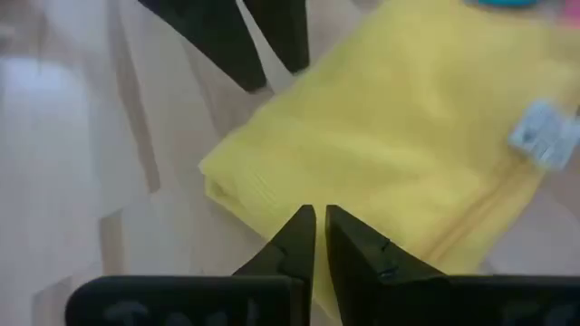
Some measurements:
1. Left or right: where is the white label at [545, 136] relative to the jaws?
right
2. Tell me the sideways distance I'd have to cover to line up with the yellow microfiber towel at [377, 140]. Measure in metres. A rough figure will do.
0.03 metres to the right
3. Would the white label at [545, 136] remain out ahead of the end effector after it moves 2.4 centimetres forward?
yes
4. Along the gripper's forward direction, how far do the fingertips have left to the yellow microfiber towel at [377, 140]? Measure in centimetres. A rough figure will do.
5 centimetres
